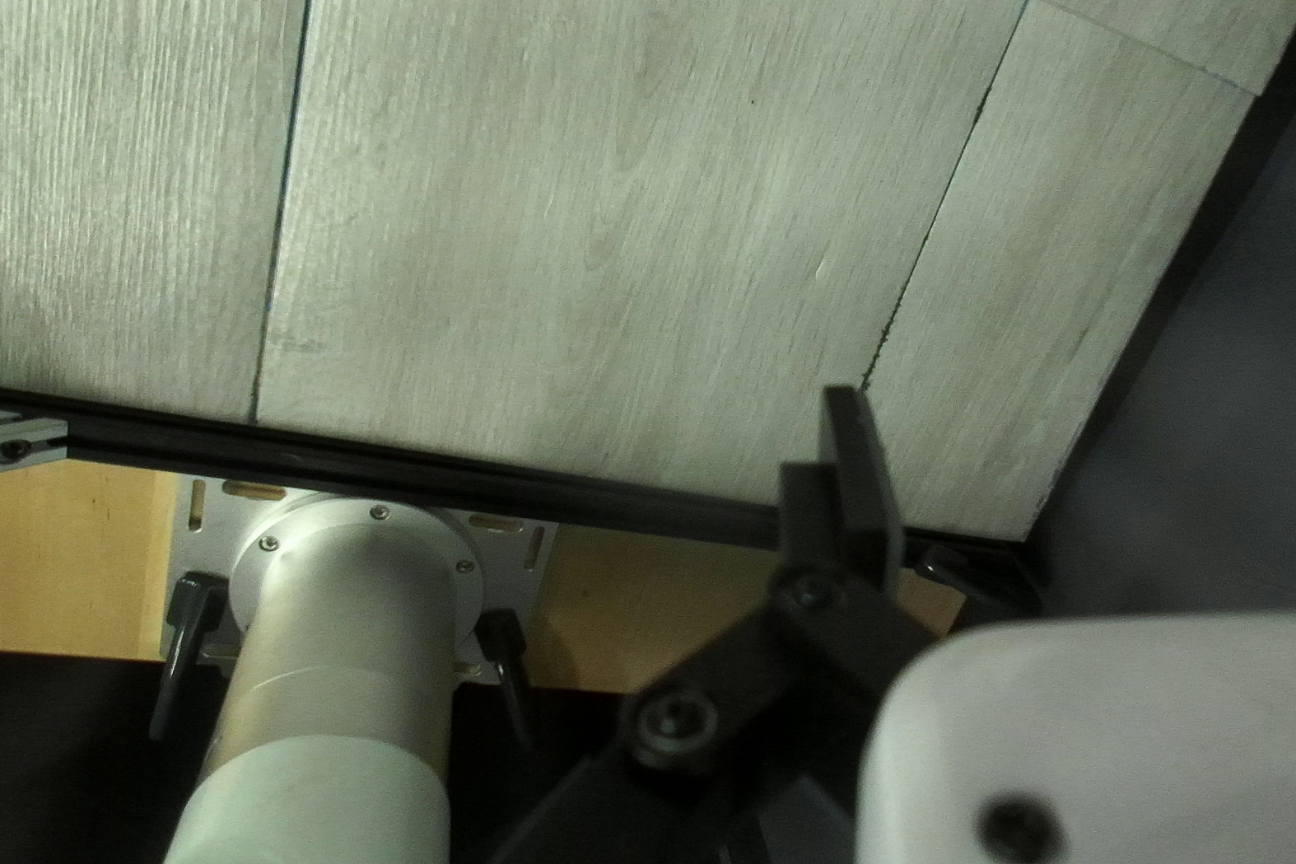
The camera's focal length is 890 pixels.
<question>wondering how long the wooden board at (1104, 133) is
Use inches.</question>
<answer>11.6 inches</answer>
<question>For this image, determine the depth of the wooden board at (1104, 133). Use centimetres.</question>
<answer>46.6 centimetres</answer>
